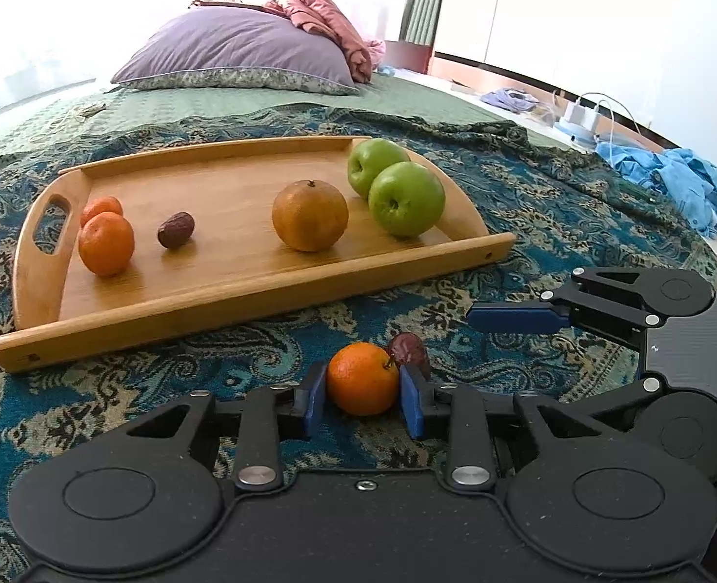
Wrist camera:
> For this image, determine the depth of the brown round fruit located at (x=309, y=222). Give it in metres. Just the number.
0.223
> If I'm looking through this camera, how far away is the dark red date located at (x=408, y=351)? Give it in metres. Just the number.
0.172
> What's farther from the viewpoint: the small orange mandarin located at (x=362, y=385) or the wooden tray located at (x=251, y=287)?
wooden tray
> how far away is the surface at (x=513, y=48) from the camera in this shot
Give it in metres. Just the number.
1.088
